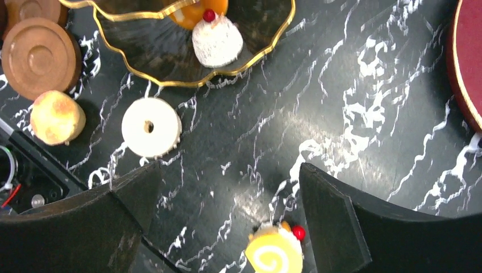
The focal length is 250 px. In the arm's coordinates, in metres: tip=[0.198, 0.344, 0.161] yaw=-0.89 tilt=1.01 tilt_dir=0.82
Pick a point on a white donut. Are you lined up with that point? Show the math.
White donut: at (151, 127)
Spot straight below the gripper: (258, 168)
Error right in the image ~ -0.128 m
Error up in the image ~ 0.050 m
Image right, in the arm's axes = (cos(yaw), sin(yaw)) = (cos(-0.89), sin(-0.89)) = (0.629, -0.777)
Image up, in the arm's axes = (-sin(yaw), cos(yaw)) = (0.777, 0.629)
Move = error right * image right + error up * image up = -0.128 * (0.629, -0.777) + 0.050 * (0.777, 0.629) = (-0.042, 0.131) m
Target = tip + move = (0.198, 0.344) + (-0.042, 0.131) = (0.156, 0.475) m
Distance to move = sqrt((-0.042)**2 + 0.131**2) = 0.138 m
Lined up (within 0.02 m)? 0.138 >= 0.02, so no
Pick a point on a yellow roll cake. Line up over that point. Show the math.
Yellow roll cake: at (271, 254)
Spot straight below the gripper: (258, 168)
Error right in the image ~ 0.017 m
Error up in the image ~ -0.085 m
Image right, in the arm's axes = (cos(yaw), sin(yaw)) = (cos(-0.89), sin(-0.89)) = (0.629, -0.777)
Image up, in the arm's axes = (-sin(yaw), cos(yaw)) = (0.777, 0.629)
Move = error right * image right + error up * image up = 0.017 * (0.629, -0.777) + (-0.085) * (0.777, 0.629) = (-0.055, -0.067) m
Target = tip + move = (0.198, 0.344) + (-0.055, -0.067) = (0.143, 0.277) m
Distance to move = sqrt((-0.055)**2 + (-0.067)**2) = 0.087 m
Lined up already (within 0.02 m)? 0.087 >= 0.02, so no
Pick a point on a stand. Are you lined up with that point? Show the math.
Stand: at (142, 51)
Spot straight below the gripper: (258, 168)
Error right in the image ~ -0.140 m
Error up in the image ~ 0.145 m
Image right, in the arm's axes = (cos(yaw), sin(yaw)) = (cos(-0.89), sin(-0.89)) = (0.629, -0.777)
Image up, in the arm's axes = (-sin(yaw), cos(yaw)) = (0.777, 0.629)
Move = error right * image right + error up * image up = -0.140 * (0.629, -0.777) + 0.145 * (0.777, 0.629) = (0.025, 0.200) m
Target = tip + move = (0.198, 0.344) + (0.025, 0.200) = (0.223, 0.544) m
Distance to move = sqrt(0.025**2 + 0.200**2) = 0.202 m
Lined up (within 0.02 m)? 0.202 >= 0.02, so no
